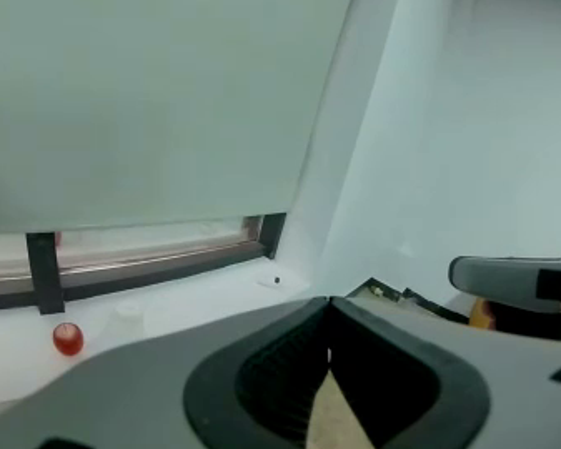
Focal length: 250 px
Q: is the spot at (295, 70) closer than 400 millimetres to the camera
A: no
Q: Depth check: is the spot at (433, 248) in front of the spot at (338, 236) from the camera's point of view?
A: no
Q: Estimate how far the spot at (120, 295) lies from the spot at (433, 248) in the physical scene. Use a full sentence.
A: The vector from the spot at (433, 248) to the spot at (120, 295) has a length of 1863 millimetres.
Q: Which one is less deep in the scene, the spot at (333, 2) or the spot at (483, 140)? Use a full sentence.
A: The nearer to the camera, of the spot at (333, 2) and the spot at (483, 140), is the spot at (333, 2).
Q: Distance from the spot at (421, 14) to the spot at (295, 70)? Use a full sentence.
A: The real-world distance between the spot at (295, 70) and the spot at (421, 14) is approximately 855 millimetres.
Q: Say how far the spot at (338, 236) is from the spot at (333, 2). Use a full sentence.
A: The estimated distance from the spot at (333, 2) to the spot at (338, 236) is 1023 millimetres.
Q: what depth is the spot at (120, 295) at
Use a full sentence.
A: The spot at (120, 295) lies at roughly 798 millimetres from the camera.
